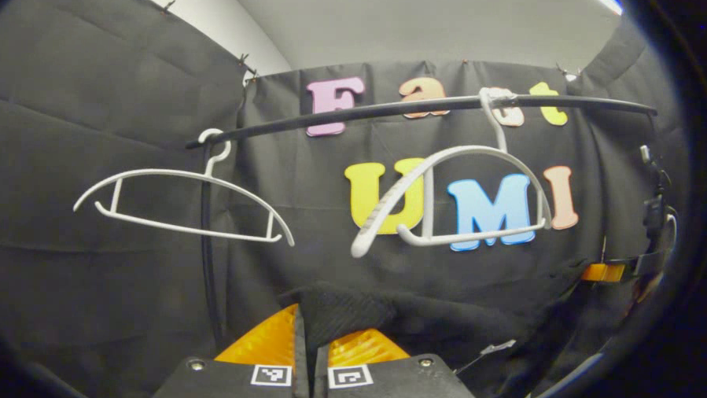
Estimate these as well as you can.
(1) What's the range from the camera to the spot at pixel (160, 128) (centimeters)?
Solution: The spot at pixel (160, 128) sits 65.0 centimeters from the camera.
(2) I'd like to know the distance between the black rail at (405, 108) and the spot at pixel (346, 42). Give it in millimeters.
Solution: distance from the black rail at (405, 108) to the spot at pixel (346, 42) is roughly 2527 millimeters
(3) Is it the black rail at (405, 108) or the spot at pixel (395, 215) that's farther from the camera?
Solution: In terms of distance to the camera, between the black rail at (405, 108) and the spot at pixel (395, 215) the larger belongs to the spot at pixel (395, 215).
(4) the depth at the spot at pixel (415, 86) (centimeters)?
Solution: In this image, the depth of the spot at pixel (415, 86) is roughly 104.5 centimeters.
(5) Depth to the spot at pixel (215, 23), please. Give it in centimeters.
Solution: Along the camera's viewing axis, the spot at pixel (215, 23) is 122.1 centimeters out.
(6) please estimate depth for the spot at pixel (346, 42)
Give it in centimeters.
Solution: From the lens, the spot at pixel (346, 42) is about 215.4 centimeters away.
